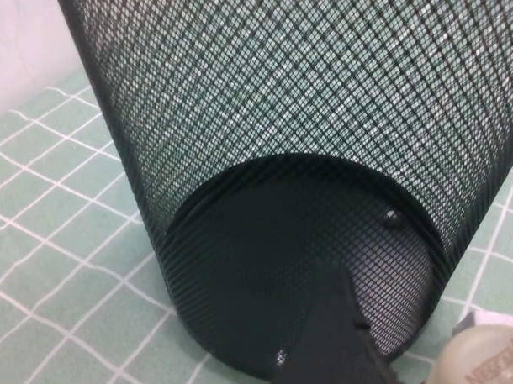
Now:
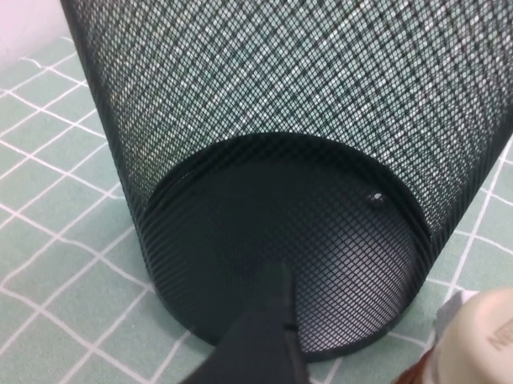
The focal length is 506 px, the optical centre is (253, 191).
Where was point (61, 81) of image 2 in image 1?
[86, 109]
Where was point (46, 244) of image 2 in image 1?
[74, 270]
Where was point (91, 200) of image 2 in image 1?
[115, 225]
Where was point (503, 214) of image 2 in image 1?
out of view
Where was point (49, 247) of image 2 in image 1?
[76, 273]
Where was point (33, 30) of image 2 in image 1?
[57, 59]
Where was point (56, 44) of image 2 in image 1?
[80, 72]
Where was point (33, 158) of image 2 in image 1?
[60, 186]
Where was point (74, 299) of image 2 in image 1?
[100, 324]
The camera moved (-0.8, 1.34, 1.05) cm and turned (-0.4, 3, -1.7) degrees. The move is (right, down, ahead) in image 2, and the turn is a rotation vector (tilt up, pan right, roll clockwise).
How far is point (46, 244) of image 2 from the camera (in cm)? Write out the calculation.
Match in image 1: (74, 270)
Lens distortion: small
Corrected for the turn = (74, 270) rotated by (0.4, -3, 1.7) degrees = (42, 262)
Parallax in y = 262 - 244 = 18 px
Pixels from centre = 262 - 191 = 71 px
Depth = (focal length * move down - pixels from centre * move ahead) / parallax = (506 * 1.34 - 71 * 1.05) / 18 = (678.04 - 74.55) / 18 = 603.49 / 18 = 33.5 cm
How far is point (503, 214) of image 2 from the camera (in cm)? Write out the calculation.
Match in image 1: out of view, so can't triangulate
Depth by eye: about 35.2 cm
